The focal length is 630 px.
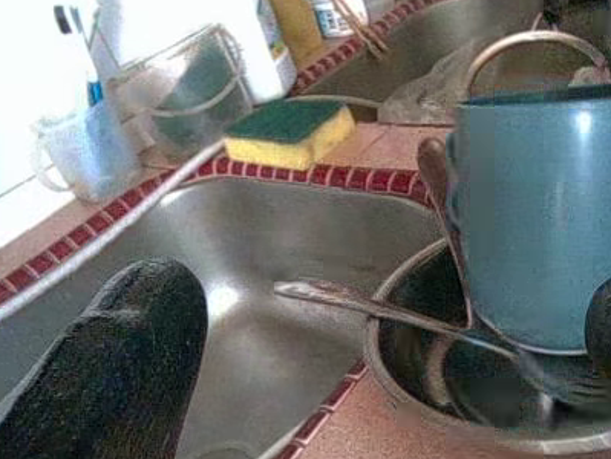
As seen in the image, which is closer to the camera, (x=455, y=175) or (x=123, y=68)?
(x=455, y=175)

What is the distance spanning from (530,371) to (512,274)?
4.4 centimetres

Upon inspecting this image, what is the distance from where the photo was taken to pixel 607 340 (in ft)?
0.301

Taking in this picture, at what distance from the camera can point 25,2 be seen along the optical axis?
1.830 ft

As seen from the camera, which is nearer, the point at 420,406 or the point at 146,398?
the point at 146,398

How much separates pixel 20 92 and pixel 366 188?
1.074ft

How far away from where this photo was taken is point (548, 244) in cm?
20.4

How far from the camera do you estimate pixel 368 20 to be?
2.557 ft

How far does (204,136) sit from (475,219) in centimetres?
38.0

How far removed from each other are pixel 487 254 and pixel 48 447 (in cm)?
18.7

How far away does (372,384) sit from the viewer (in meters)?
0.275

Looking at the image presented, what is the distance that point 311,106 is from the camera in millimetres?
529

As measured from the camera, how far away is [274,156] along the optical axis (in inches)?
19.91

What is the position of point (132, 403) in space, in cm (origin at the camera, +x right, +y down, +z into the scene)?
(-2.0, 2.1, 7.4)

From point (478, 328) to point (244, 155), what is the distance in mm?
327

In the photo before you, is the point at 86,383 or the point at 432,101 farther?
the point at 432,101

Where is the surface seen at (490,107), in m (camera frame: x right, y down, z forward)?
(0.062, -0.041, 0.204)

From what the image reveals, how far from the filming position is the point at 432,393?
0.244 meters

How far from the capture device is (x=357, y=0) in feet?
2.507

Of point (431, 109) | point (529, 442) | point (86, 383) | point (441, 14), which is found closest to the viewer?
point (86, 383)

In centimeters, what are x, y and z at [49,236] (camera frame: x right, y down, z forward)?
(-22.1, 0.6, 55.1)

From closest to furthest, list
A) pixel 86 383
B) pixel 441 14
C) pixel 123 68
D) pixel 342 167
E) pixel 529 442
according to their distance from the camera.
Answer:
pixel 86 383 → pixel 529 442 → pixel 342 167 → pixel 123 68 → pixel 441 14

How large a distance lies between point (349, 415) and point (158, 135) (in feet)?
1.244
